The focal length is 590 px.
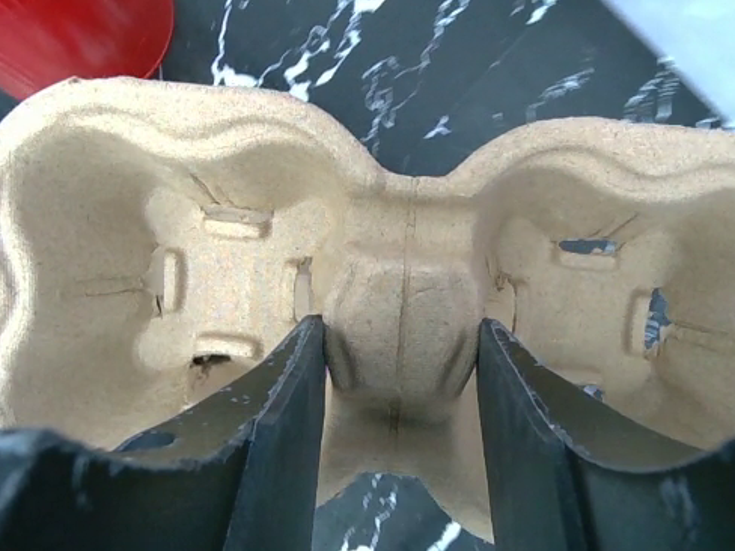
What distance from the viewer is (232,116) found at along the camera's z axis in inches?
5.33

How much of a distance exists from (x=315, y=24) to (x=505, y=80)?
0.370 feet

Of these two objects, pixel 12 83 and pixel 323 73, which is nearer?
pixel 12 83

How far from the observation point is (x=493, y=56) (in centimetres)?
33.4

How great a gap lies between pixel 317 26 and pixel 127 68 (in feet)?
0.336

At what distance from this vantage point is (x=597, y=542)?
5.7 centimetres

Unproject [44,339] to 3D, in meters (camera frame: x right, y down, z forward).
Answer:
(-0.081, 0.016, 0.154)

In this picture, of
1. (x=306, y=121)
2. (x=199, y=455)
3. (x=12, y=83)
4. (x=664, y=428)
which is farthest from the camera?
(x=12, y=83)

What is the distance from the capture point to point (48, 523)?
37mm

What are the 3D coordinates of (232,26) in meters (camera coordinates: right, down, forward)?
(-0.074, -0.137, 0.323)

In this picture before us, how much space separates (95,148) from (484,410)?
0.111 meters

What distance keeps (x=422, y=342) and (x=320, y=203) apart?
50mm

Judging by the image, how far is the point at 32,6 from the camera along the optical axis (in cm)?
21.6

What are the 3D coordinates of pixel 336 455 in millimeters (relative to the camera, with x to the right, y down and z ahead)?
(-7, 43, 144)

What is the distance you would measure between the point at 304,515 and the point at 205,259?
97 mm

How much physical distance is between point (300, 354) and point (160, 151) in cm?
6.2

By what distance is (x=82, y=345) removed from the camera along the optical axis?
6.47 inches

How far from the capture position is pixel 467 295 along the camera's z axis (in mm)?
136

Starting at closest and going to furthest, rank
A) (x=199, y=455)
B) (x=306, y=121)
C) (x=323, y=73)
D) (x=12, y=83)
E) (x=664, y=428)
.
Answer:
(x=199, y=455) < (x=306, y=121) < (x=664, y=428) < (x=12, y=83) < (x=323, y=73)

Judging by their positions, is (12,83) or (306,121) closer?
(306,121)

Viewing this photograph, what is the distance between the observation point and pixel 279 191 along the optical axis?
16.1cm

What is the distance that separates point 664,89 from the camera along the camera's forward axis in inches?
13.48

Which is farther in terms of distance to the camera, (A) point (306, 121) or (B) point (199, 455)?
(A) point (306, 121)
